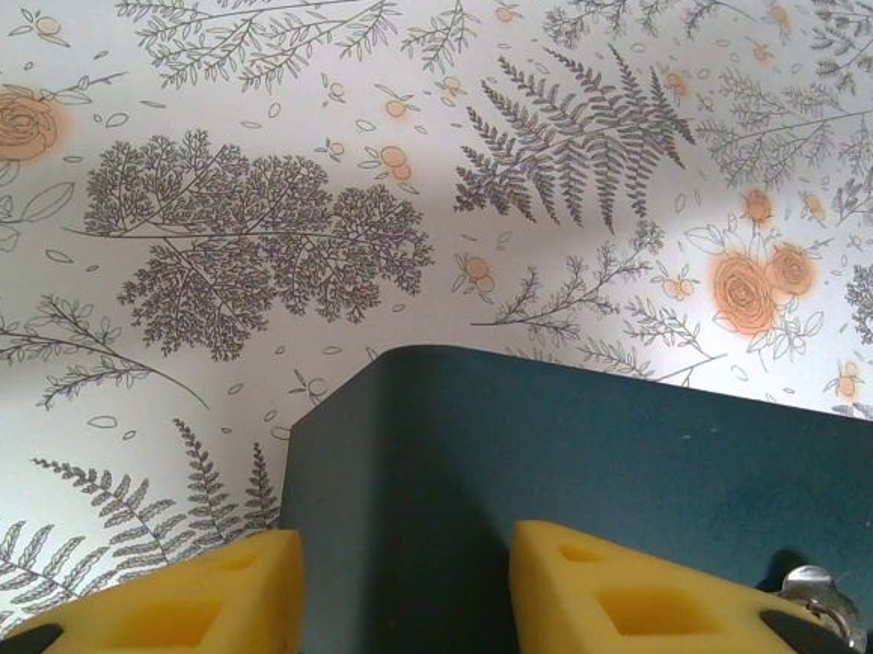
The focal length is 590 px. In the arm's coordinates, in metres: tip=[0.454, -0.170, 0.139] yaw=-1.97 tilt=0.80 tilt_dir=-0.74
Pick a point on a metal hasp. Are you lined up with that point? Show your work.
Metal hasp: at (810, 588)
Going straight down, the gripper lands at: (406, 554)
Gap right in the image ~ 0.078 m
Gap up in the image ~ -0.008 m
Image right, in the arm's axes = (cos(yaw), sin(yaw)) = (cos(-1.97), sin(-1.97)) = (-0.389, -0.921)
Image up, in the arm's axes = (-sin(yaw), cos(yaw)) = (0.921, -0.389)
Move = gap right * image right + gap up * image up = 0.078 * (-0.389, -0.921) + (-0.008) * (0.921, -0.389) = (-0.038, -0.069) m
New position = tip + move = (0.454, -0.170) + (-0.038, -0.069) = (0.416, -0.239) m
Length of the move = sqrt((-0.038)**2 + (-0.069)**2) = 0.079 m
Lined up (within 0.02 m)? 0.079 >= 0.02, so no
